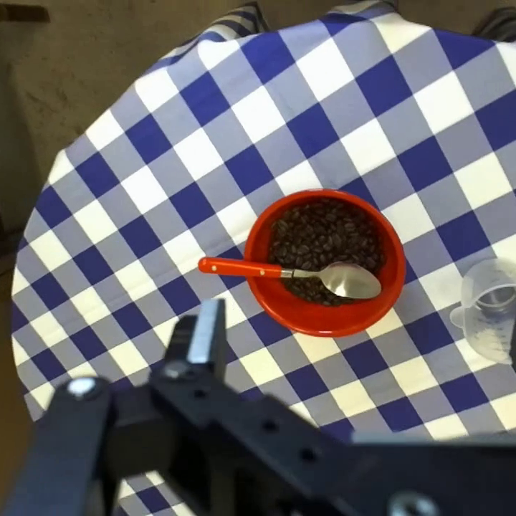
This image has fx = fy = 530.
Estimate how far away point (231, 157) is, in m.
0.57
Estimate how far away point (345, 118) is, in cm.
53.2
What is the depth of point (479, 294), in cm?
51.1
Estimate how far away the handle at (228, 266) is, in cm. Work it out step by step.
Real size ≈ 8.8 cm
Edge pixels: (199, 264), (281, 272)
Apparent size = √((281 - 199)² + (272 - 264)²) = 82 px
Distance from the camera = focal length × real size / apparent size = 530 × 8.8 / 82 = 56.9 cm
